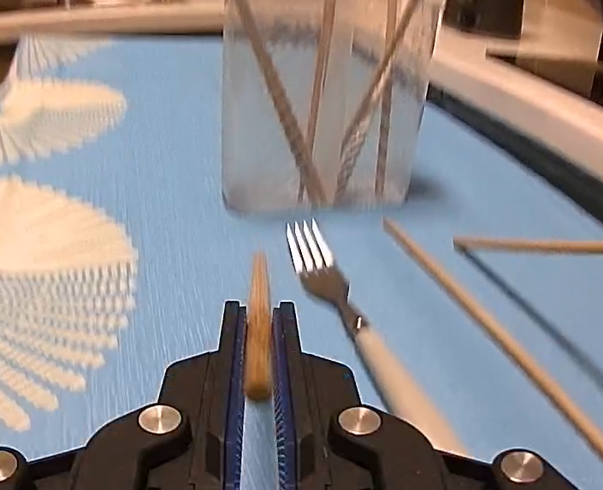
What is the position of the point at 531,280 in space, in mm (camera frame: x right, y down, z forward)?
(148, 26, 315)

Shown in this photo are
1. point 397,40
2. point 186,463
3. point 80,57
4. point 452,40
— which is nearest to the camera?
point 186,463

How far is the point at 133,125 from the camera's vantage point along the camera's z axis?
480 mm

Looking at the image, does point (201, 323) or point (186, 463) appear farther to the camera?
point (201, 323)

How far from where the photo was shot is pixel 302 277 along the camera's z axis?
0.992 ft

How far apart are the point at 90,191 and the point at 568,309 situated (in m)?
0.337

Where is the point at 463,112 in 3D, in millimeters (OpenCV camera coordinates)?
(198, -157, 604)

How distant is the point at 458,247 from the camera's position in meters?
0.346

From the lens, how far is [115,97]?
0.548 m

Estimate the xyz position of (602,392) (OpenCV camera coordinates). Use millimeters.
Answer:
(156, 80, 234)

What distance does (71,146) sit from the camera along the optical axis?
0.428m

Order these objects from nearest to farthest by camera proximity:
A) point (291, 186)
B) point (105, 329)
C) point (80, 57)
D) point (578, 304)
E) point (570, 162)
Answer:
point (105, 329)
point (578, 304)
point (291, 186)
point (570, 162)
point (80, 57)

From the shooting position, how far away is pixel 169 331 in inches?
10.08

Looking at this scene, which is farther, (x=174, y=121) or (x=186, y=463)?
(x=174, y=121)

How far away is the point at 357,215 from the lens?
37.6cm

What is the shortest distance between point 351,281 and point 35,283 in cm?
18.1

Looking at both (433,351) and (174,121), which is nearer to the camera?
(433,351)

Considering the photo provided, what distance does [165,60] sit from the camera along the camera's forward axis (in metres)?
0.656

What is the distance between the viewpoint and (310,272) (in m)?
0.308

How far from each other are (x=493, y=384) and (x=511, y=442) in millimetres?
37

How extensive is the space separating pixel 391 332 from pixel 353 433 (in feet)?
0.630

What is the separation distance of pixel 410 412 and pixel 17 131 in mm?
431

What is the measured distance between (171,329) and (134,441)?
0.188 m
